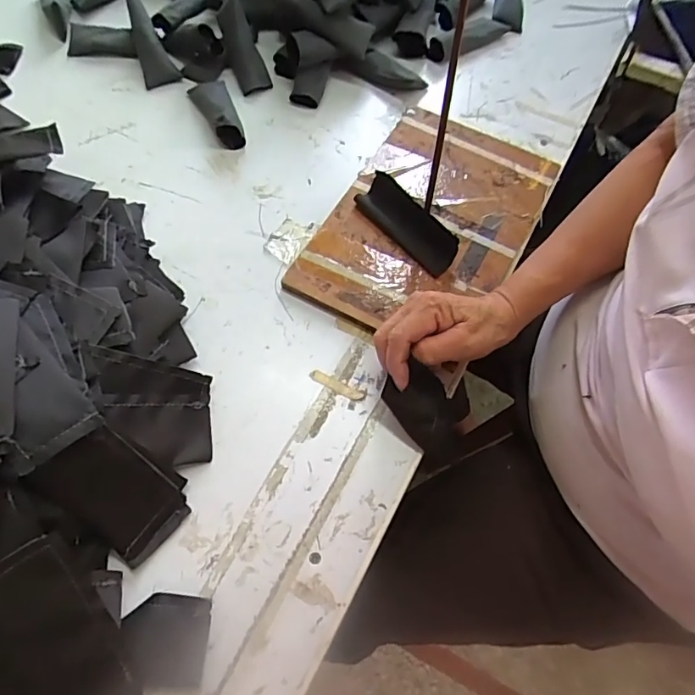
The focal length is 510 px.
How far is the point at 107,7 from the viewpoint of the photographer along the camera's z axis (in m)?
0.627

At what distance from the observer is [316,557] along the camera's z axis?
373 millimetres

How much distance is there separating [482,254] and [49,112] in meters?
0.507

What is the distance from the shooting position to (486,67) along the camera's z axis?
60.7cm

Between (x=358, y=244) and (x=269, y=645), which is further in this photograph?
(x=358, y=244)

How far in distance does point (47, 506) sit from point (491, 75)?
2.061 feet

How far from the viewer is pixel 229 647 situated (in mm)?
347

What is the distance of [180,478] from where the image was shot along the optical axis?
38.7 cm

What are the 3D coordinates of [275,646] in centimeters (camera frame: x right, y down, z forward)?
(-5.0, 20.6, 34.9)

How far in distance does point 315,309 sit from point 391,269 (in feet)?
0.269

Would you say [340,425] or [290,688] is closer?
[290,688]

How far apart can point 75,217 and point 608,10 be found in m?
0.706

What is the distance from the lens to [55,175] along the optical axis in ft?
1.556

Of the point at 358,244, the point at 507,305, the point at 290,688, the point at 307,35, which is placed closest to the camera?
the point at 290,688

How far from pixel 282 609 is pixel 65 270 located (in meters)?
0.313

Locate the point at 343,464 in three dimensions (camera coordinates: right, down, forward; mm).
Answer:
(-3, 93, 405)

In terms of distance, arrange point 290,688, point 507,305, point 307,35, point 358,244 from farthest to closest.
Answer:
point 307,35 > point 358,244 > point 507,305 > point 290,688

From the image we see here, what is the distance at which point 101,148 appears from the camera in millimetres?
553

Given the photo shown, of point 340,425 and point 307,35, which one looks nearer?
point 340,425

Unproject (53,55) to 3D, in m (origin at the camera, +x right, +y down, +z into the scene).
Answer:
(-0.359, -0.357, 0.617)

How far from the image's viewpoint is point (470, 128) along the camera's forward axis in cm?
55.3

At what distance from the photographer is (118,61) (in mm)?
606

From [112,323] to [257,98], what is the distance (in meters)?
0.342
